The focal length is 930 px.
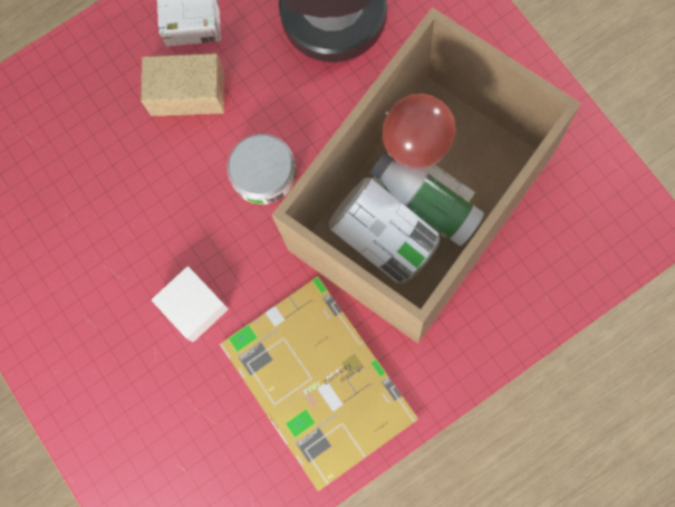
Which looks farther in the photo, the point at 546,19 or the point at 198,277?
the point at 546,19

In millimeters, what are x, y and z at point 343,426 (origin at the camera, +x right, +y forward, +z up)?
(7, 1112, -206)

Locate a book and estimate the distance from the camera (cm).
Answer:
(318, 383), 112.4 cm

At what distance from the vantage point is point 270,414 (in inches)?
44.07

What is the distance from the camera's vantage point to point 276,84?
1.225 meters

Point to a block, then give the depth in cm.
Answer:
(190,304), 112.8 cm

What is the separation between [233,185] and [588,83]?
4.157ft

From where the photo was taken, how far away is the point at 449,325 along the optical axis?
44.95 inches

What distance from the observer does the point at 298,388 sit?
112.5 centimetres

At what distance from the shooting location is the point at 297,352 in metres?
1.134

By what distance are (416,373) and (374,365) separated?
53 millimetres

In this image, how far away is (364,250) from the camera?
3.436ft

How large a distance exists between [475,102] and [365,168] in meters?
0.163

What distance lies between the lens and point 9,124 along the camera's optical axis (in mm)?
1233

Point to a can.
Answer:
[384,231]

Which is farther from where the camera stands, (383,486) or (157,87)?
(383,486)

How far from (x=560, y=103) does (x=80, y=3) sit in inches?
62.54

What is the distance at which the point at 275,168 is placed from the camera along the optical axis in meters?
1.162

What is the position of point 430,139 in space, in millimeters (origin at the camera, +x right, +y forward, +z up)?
(101, 1009, 124)

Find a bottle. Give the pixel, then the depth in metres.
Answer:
(428, 199), 1.054 metres
